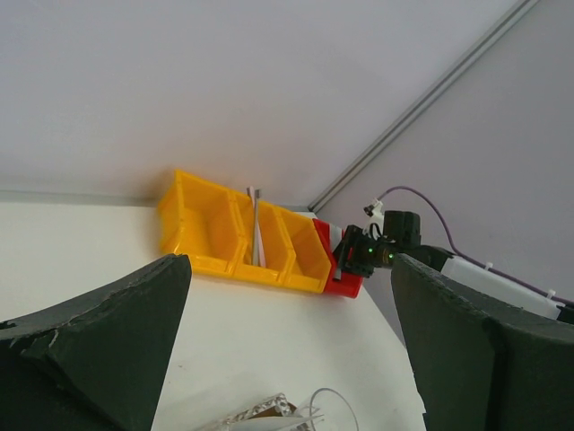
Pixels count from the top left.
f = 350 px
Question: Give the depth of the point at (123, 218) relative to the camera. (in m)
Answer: 0.586 metres.

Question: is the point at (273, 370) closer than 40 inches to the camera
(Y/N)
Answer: Y.

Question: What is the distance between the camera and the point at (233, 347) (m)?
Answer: 0.561 metres.

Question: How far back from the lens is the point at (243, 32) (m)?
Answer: 0.498 metres.

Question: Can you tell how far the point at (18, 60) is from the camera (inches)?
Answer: 14.9 inches.

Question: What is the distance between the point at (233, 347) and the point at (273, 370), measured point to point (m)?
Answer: 0.082 metres.

